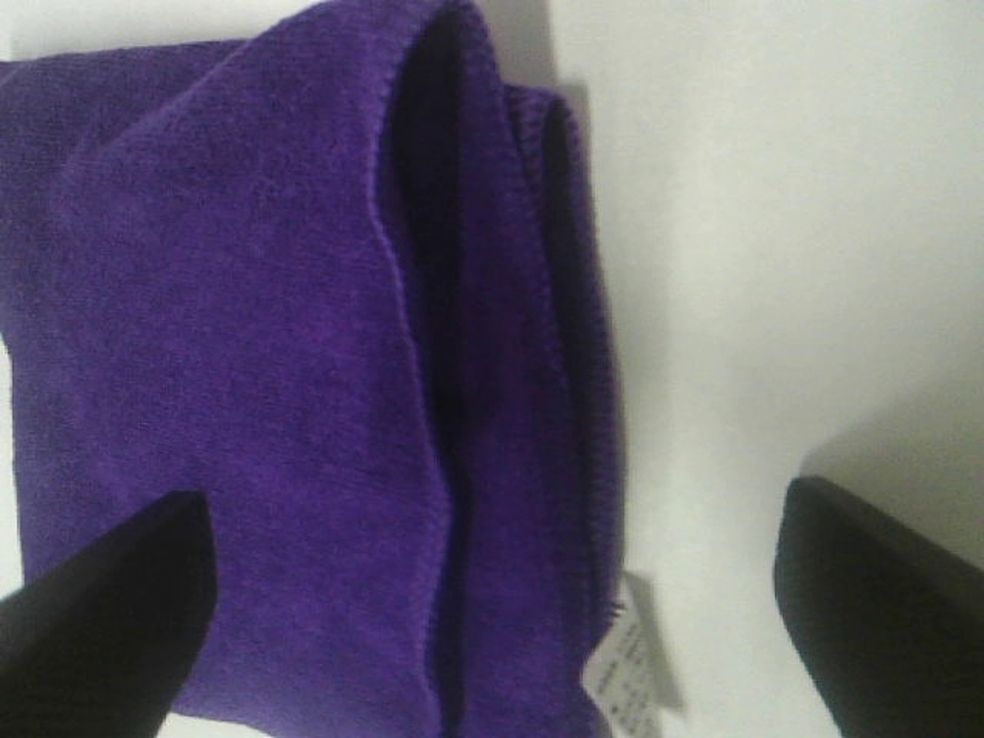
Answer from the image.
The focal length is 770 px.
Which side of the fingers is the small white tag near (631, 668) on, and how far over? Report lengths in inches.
About 1.0 inches to the right, I think.

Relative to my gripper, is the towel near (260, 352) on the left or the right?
left

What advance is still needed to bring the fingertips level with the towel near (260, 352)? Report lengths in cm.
5.1 centimetres or so.

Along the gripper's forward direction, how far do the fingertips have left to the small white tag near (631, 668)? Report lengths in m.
0.009 metres.

